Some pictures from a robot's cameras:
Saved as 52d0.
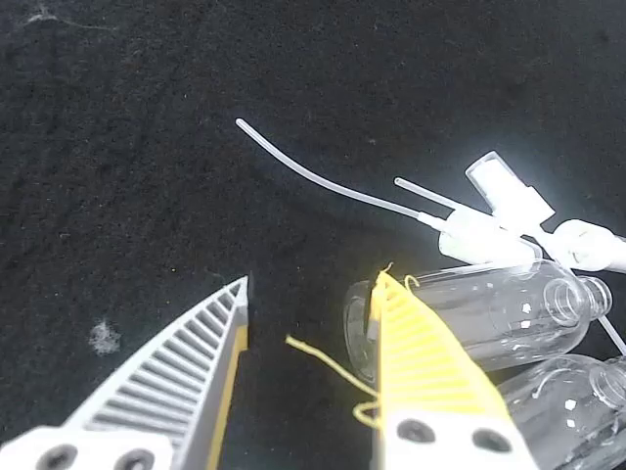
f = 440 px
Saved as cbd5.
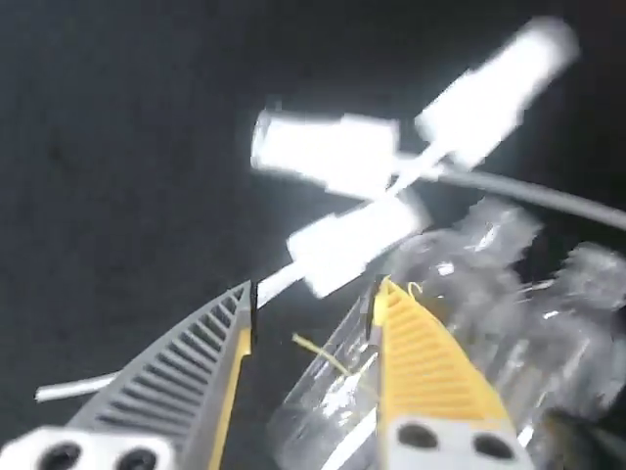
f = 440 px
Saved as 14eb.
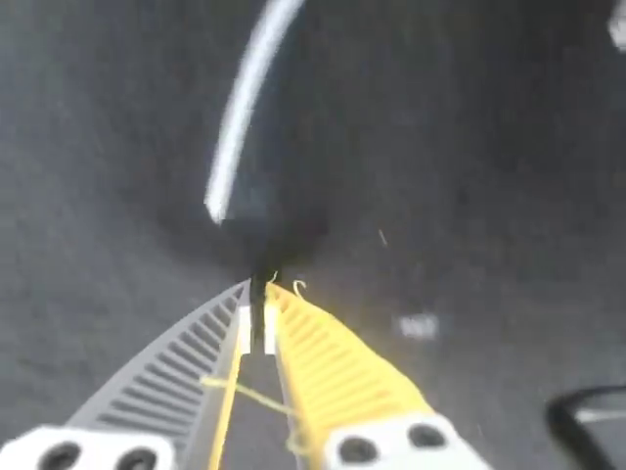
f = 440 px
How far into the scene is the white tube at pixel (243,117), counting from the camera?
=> 4.0 in
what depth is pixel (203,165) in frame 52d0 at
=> 8.1 in
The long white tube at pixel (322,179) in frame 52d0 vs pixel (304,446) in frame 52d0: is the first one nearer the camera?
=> no
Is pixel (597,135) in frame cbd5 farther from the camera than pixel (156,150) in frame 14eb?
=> yes
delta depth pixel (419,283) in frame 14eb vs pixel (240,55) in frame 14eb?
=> 1.3 in
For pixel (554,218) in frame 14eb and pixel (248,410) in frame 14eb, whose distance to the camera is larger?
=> pixel (248,410) in frame 14eb
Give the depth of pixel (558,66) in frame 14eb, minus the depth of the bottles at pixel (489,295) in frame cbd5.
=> -0.9 in
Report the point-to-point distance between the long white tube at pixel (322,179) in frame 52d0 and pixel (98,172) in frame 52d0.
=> 4.0 in
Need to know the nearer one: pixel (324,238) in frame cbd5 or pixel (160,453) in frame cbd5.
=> pixel (160,453) in frame cbd5
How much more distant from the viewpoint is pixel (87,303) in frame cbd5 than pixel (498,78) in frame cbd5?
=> 1.5 in
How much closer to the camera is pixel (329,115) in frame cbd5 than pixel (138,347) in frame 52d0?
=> 1.1 in
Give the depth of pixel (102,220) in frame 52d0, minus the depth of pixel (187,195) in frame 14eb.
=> 3.1 in
